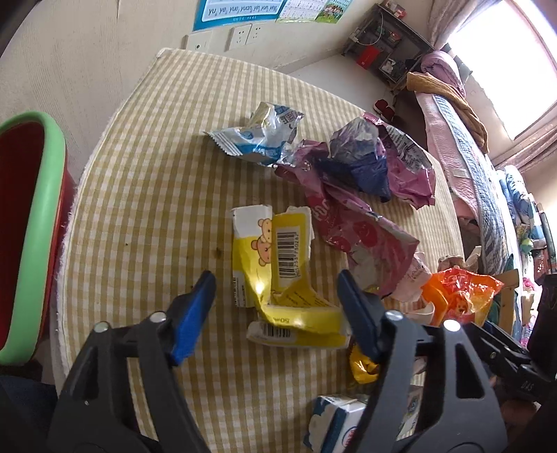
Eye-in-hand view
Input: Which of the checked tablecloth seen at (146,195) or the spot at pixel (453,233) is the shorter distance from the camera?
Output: checked tablecloth seen at (146,195)
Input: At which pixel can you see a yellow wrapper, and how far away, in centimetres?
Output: (278,265), 11 cm
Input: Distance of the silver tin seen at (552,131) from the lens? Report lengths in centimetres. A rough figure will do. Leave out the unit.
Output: No silver tin visible
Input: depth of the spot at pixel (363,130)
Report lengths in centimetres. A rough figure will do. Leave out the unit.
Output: 13
